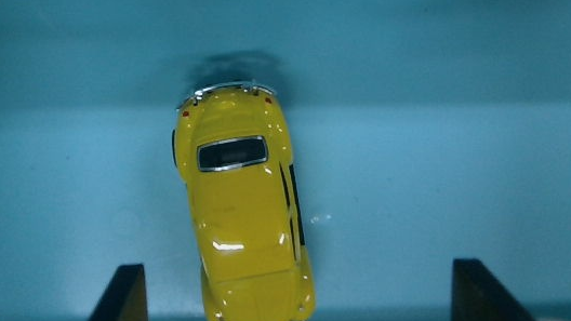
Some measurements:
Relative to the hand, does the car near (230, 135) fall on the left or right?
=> left
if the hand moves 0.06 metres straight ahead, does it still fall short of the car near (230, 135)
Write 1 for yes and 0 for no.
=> 0
